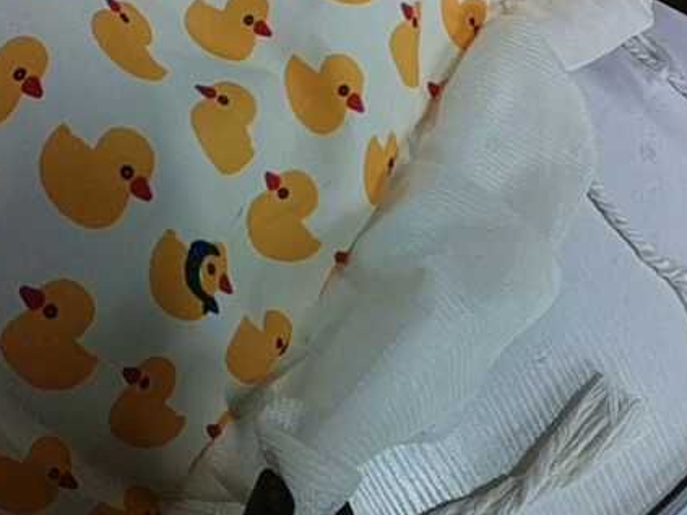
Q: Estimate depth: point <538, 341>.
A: About 22.4 cm.
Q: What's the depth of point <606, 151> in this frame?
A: About 25.7 cm.
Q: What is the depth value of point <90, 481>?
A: About 11.9 cm.
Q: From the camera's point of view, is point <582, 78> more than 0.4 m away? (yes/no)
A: No.
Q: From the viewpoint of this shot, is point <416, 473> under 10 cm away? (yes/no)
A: No.
